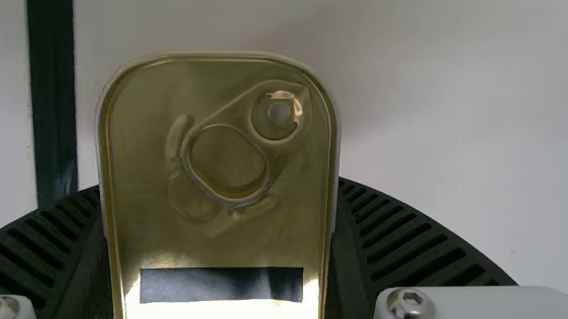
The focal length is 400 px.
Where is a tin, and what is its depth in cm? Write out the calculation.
Location: (218, 142)
Opposite edges: (105, 228), (333, 228)
Size in pixels = 333 - 105 = 228 px
True size: about 5.3 cm
Distance = focal length * true size / size in pixels = 400 * 5.3 / 228 = 9.3 cm
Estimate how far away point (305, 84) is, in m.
0.088
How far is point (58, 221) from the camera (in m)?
0.093
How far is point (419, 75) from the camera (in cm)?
16.1
